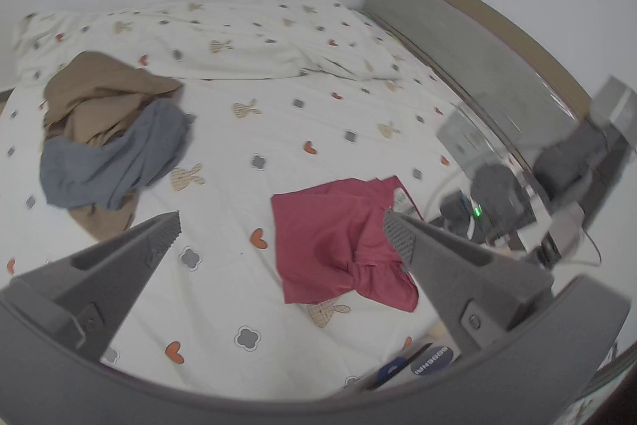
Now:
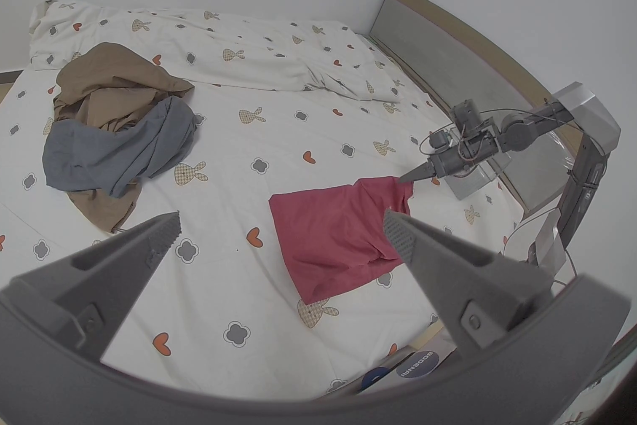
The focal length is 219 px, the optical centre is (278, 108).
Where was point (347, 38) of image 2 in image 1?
[340, 15]
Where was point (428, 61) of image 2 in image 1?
[428, 33]
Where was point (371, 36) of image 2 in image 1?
[366, 10]
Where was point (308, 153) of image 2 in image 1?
[308, 143]
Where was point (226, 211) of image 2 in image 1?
[227, 214]
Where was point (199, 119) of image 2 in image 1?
[191, 119]
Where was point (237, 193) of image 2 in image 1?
[236, 194]
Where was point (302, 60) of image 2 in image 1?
[294, 43]
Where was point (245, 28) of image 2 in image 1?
[233, 16]
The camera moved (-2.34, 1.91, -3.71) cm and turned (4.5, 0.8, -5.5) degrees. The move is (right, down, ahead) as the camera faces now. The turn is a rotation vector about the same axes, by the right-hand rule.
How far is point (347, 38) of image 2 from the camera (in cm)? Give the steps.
Same point in image 1: (340, 15)
Lens distortion: too large to triangulate
Depth by eye ≈ 117.9 cm
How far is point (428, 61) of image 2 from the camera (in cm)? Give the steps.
Same point in image 1: (428, 33)
Lens distortion: too large to triangulate
Depth by eye ≈ 108.8 cm
